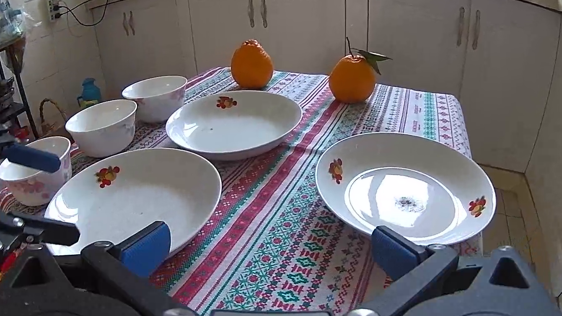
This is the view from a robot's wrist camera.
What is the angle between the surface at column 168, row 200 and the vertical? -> approx. 87°
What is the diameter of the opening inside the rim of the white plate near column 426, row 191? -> approx. 16.5 cm
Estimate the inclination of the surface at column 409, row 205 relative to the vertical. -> approx. 88°
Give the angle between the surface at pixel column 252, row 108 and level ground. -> approx. 39°
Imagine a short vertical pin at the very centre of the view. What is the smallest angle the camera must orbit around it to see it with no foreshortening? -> approx. 32°
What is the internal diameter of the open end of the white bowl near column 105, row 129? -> approx. 10.4 cm
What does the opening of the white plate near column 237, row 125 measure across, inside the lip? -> approx. 17.0 cm
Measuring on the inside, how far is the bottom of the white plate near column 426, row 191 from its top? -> approx. 2.7 cm
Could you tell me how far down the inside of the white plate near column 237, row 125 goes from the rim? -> approx. 2.9 cm
